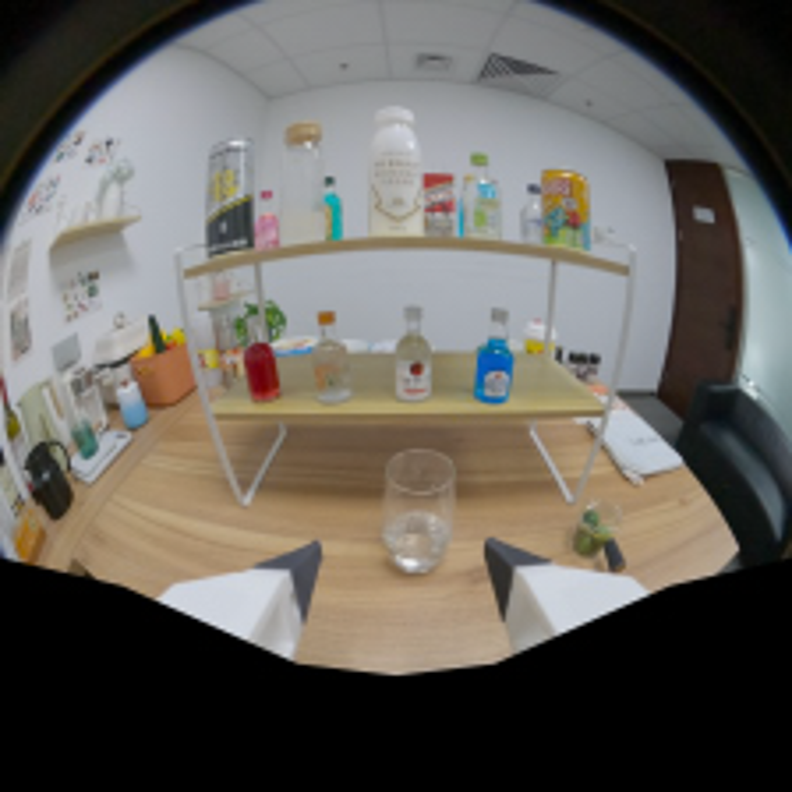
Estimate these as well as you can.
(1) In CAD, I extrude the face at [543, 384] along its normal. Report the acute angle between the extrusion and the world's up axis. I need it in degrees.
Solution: 1°
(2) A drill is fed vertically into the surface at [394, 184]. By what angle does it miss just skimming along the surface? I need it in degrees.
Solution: 0°
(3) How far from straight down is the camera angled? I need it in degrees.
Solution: 64°
